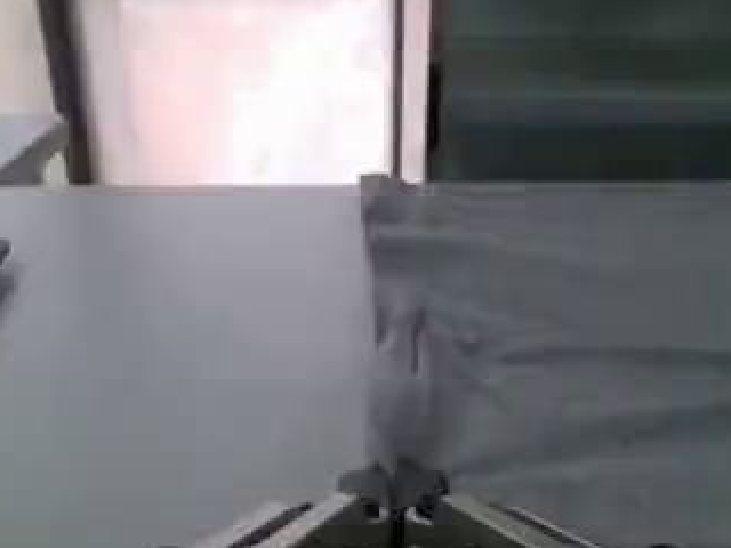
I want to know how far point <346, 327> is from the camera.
roughly 1.1 ft

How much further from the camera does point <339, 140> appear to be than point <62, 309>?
roughly 4.2 ft

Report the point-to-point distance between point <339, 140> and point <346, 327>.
roughly 4.3 ft

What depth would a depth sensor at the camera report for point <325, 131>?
roughly 5.3 ft

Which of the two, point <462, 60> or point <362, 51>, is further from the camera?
point <362, 51>

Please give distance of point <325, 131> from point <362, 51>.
roughly 0.6 ft

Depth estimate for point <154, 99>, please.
roughly 5.2 ft

